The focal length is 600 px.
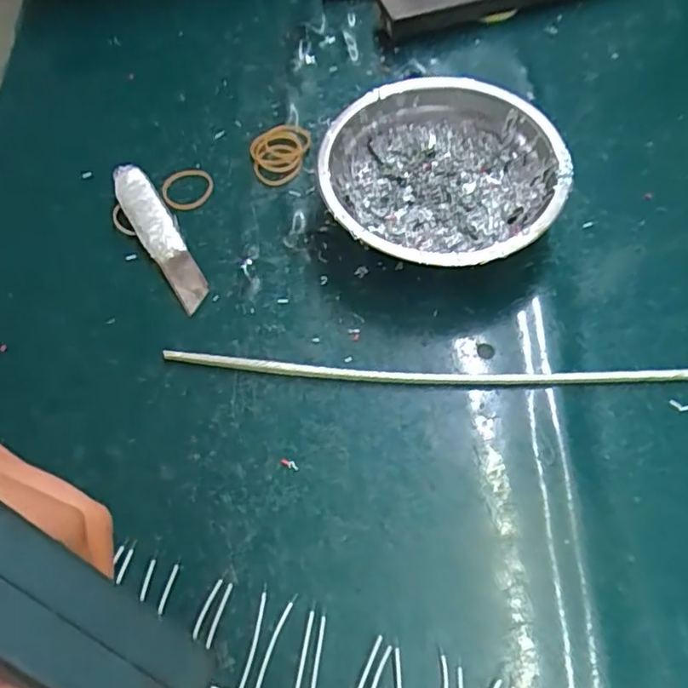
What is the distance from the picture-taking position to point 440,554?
0.26 meters

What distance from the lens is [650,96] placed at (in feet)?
1.22

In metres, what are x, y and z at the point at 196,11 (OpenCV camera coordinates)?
(-0.110, -0.246, 0.445)

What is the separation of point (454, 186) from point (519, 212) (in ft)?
0.15

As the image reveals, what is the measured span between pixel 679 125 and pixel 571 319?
6.02 inches

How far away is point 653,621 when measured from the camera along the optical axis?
0.797 feet

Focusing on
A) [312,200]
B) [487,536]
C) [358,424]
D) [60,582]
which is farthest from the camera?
[312,200]

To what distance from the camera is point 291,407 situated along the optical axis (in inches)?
11.73

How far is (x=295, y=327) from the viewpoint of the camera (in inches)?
12.56

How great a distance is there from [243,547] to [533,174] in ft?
0.79

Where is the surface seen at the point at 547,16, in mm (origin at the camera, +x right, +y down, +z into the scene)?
(138, -221, 406)

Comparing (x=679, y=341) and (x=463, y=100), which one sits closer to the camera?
(x=679, y=341)

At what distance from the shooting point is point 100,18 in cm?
46.0

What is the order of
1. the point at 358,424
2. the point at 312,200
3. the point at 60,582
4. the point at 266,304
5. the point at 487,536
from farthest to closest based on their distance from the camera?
the point at 312,200, the point at 266,304, the point at 358,424, the point at 487,536, the point at 60,582

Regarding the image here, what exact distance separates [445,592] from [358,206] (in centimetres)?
20.3

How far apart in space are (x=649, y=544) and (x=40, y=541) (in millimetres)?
235

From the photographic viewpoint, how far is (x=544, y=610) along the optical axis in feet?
0.80

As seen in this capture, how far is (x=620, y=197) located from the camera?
34.0cm

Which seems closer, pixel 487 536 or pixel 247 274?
pixel 487 536

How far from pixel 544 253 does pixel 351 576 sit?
0.643 ft

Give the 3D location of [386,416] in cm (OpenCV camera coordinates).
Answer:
(2.0, 3.5, 29.1)

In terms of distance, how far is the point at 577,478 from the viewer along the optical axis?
27.1 cm

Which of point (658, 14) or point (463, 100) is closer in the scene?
point (463, 100)
